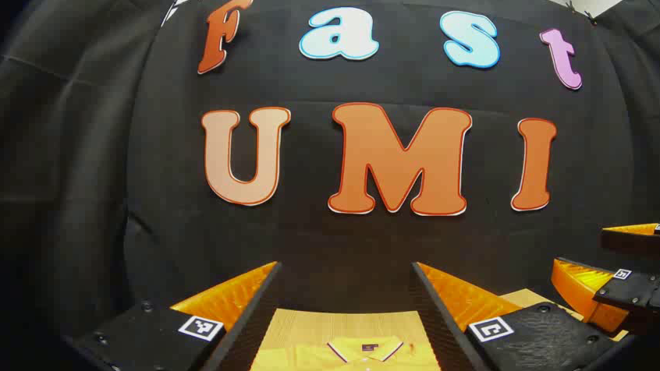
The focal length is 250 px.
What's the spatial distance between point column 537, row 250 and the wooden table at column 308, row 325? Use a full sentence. The 3D distance between point column 537, row 250 and the wooden table at column 308, row 325 comes to 0.851 m.
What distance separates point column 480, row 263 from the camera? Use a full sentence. As far as I can tell, point column 480, row 263 is 0.683 m from the camera.
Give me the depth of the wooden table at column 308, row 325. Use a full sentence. Along the camera's viewing axis, the wooden table at column 308, row 325 is 0.640 m out.
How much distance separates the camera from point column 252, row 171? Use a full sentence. Point column 252, row 171 is at a depth of 0.725 m.
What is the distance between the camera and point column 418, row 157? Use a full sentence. Point column 418, row 157 has a depth from the camera of 0.658 m.
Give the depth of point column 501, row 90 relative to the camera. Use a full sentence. From where the picture was taken, point column 501, row 90 is about 0.620 m away.
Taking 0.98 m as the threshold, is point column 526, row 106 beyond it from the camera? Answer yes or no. no
